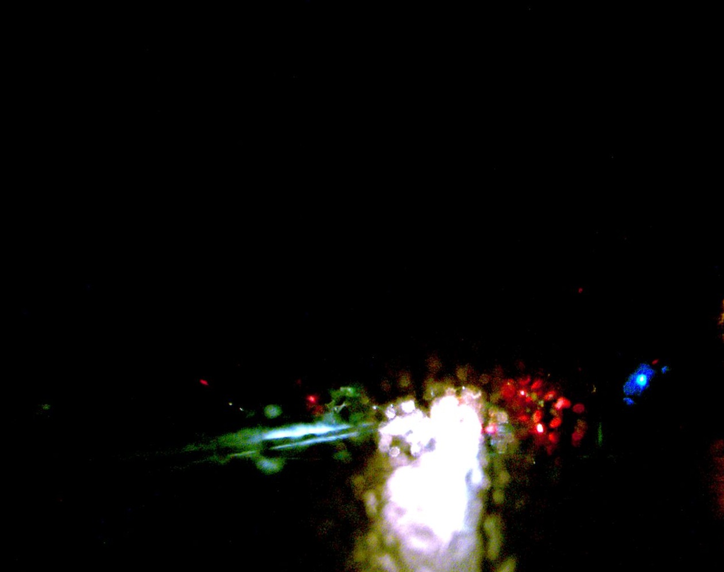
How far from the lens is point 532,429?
1159cm

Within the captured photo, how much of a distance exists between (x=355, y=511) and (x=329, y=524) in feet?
2.61

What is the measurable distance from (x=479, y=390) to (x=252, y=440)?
9.91 meters

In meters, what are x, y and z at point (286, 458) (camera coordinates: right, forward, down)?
(-2.21, 16.23, 4.81)

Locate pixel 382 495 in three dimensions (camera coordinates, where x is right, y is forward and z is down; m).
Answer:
(0.27, 9.13, 3.43)

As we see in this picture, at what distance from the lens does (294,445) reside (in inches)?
855

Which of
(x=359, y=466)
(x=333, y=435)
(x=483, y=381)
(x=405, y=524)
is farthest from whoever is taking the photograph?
(x=333, y=435)

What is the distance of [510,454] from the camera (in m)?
11.5

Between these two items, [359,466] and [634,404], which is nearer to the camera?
[359,466]

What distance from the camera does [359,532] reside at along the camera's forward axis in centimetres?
644

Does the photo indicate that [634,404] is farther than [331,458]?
Yes

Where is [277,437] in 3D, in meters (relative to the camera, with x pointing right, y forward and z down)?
(-3.16, 21.26, 5.51)

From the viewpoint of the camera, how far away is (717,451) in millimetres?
14404

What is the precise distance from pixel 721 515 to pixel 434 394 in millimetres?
15259

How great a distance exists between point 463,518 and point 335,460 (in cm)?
869

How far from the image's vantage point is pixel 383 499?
849cm

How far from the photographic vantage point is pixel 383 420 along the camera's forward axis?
21210 millimetres

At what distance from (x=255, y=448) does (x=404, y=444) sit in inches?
207

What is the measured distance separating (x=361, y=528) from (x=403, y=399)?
14.3 m

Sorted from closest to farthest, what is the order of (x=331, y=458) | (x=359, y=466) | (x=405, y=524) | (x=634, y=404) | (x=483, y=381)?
1. (x=405, y=524)
2. (x=483, y=381)
3. (x=359, y=466)
4. (x=331, y=458)
5. (x=634, y=404)

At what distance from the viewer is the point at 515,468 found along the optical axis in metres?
11.5

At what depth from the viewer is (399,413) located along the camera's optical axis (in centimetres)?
2119

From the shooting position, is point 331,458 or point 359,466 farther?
point 331,458
